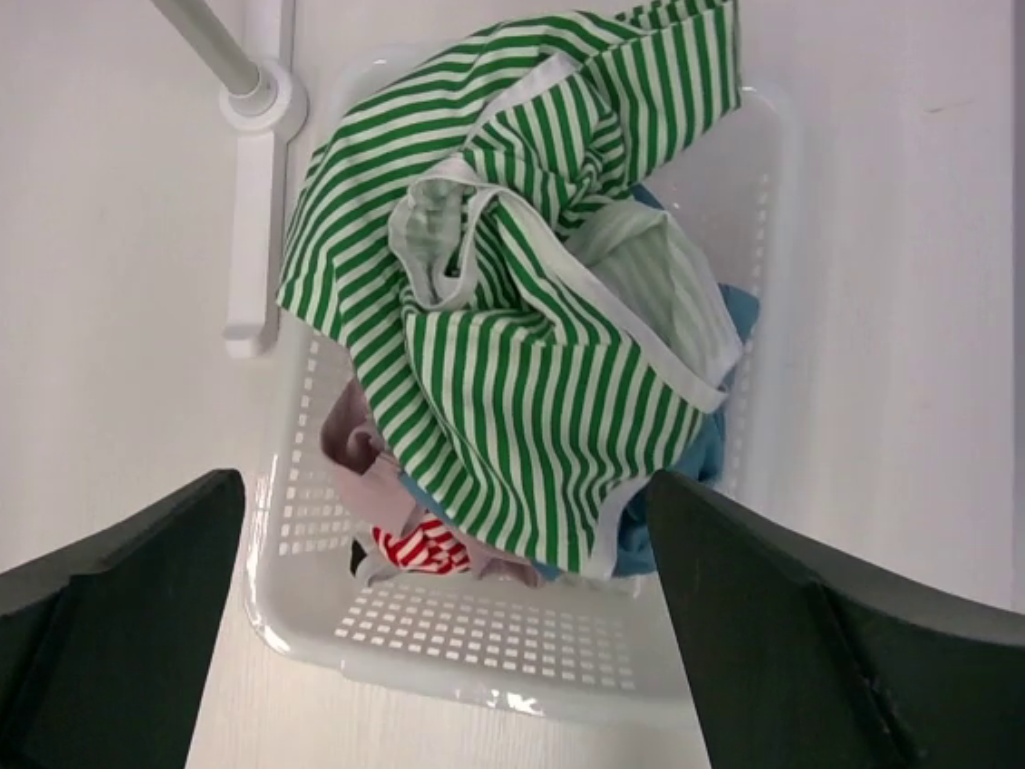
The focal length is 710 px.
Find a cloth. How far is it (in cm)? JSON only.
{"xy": [494, 352], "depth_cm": 31.2}
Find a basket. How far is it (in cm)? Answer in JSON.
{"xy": [563, 652], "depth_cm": 40.2}
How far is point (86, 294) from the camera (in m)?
0.522
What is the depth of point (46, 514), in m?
0.508
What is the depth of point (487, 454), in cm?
31.7
